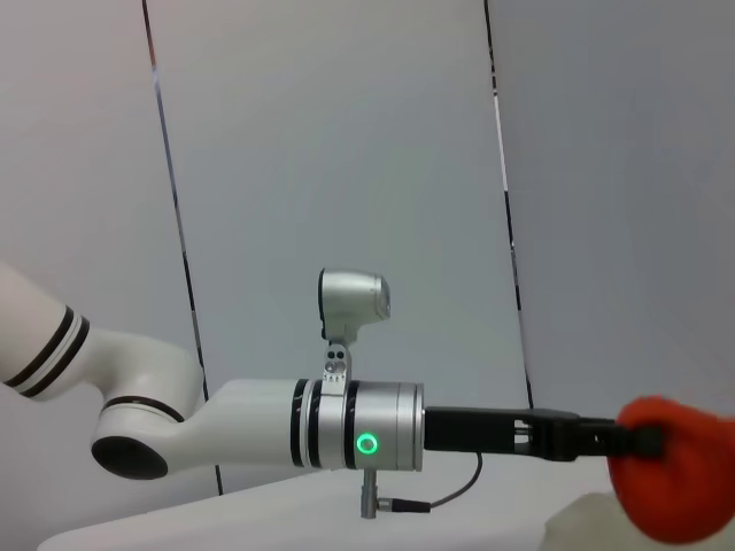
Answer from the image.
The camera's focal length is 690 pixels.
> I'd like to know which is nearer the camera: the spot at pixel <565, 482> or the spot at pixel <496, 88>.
The spot at pixel <565, 482>.
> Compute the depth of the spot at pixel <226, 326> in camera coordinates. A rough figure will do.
822 mm.
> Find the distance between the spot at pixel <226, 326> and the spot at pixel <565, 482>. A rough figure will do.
414 mm.
